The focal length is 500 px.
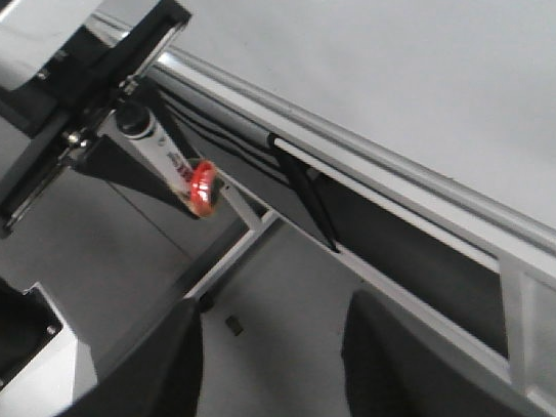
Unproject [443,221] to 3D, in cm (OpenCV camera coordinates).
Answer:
(13.1, 1.0, 39.9)

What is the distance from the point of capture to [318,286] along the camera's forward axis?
130.6cm

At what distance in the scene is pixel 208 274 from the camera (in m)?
1.376

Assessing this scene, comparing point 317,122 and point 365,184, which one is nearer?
point 317,122

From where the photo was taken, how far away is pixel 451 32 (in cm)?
23.6

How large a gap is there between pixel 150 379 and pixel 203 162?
19.0 centimetres

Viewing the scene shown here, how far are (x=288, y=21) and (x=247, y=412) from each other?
1.054 m

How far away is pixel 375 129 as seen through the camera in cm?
37.2

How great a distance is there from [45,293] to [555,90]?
1.739 feet

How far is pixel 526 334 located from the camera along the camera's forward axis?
1.540 ft

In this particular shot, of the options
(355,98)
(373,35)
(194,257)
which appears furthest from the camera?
(194,257)

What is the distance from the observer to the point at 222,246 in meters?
1.372

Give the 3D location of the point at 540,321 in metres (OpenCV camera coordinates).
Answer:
(0.221, 0.095, 0.431)

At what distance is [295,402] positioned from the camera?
1168mm

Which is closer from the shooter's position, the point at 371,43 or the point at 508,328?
the point at 371,43

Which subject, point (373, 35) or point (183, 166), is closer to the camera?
point (183, 166)

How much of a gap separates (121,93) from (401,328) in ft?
0.675

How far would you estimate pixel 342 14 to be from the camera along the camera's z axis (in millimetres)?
288

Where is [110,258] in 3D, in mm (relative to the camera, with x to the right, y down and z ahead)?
(-385, 115, 1157)

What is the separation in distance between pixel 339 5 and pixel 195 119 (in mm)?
534

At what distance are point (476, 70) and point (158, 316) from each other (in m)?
1.226

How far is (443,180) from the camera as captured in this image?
1.153 ft

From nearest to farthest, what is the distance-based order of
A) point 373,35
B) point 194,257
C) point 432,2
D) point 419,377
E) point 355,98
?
point 419,377 < point 432,2 < point 373,35 < point 355,98 < point 194,257
